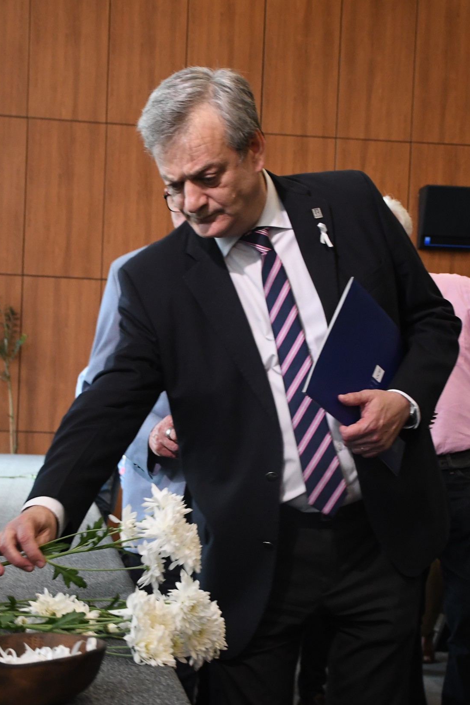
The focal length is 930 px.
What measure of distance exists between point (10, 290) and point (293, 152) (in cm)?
256

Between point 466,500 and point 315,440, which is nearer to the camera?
point 315,440

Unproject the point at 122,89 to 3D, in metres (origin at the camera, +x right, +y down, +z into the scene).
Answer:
(-0.90, -2.10, 7.51)

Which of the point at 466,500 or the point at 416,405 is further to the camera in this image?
the point at 466,500

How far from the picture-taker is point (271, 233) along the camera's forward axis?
169 centimetres

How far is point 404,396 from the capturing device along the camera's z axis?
60.8 inches

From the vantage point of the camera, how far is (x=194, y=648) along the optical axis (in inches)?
41.4

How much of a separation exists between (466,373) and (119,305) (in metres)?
1.59

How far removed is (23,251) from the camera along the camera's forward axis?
7400mm

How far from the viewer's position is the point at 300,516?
5.29ft

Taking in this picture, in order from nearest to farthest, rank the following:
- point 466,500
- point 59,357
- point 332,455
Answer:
1. point 332,455
2. point 466,500
3. point 59,357

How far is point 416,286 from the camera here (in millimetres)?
1741

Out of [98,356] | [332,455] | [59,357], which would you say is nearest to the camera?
[332,455]

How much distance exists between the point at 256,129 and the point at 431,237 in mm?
6238

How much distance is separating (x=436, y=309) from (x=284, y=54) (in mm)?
6356

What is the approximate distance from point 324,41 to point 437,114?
3.60 ft

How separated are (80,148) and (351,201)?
19.9ft

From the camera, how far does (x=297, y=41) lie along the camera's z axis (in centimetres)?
768

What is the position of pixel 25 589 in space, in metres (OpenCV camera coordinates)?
(-0.37, 0.42, 1.60)

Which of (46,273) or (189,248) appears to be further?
(46,273)

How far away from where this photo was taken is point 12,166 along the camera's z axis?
7395 millimetres

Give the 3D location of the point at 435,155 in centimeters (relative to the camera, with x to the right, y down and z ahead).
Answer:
(165, -161, 776)

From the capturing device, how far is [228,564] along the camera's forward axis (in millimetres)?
1591
